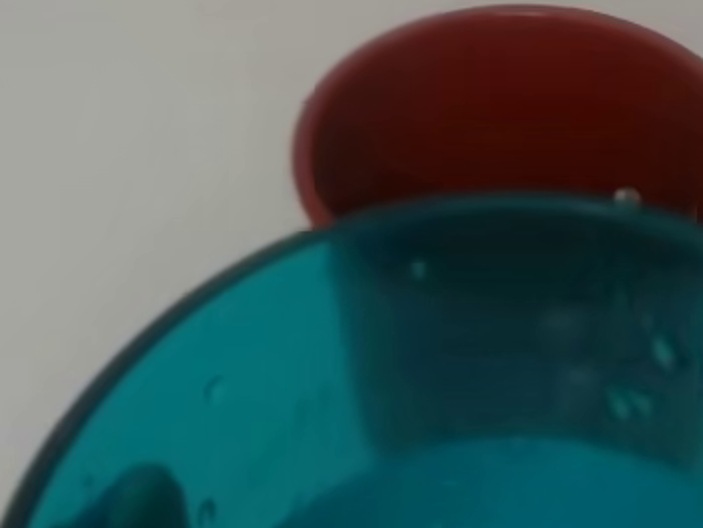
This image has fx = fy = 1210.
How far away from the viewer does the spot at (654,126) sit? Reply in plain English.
23.6 centimeters.
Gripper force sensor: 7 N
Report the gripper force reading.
7 N
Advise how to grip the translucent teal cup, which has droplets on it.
Grip it gently but securely, since it may be slippery.
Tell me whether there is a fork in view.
No, there isn't.
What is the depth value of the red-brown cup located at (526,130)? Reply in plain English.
That's 25.7 centimeters.
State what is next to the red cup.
A translucent teal cup is next to the red cup, partly in front of it.
